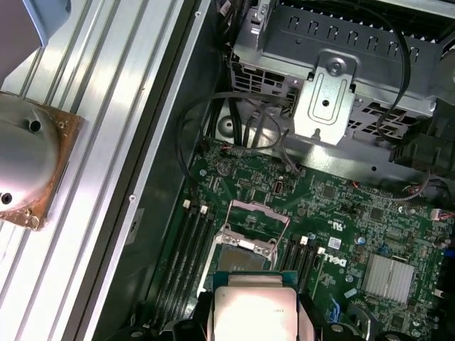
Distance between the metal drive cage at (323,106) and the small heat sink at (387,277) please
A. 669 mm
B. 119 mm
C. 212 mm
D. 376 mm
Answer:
C. 212 mm
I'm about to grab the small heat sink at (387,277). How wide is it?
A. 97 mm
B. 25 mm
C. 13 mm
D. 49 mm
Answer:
D. 49 mm
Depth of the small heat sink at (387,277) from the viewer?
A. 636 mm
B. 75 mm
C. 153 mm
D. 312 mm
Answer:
D. 312 mm
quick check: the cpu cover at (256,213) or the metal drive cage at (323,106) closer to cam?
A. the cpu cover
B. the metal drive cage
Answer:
B. the metal drive cage
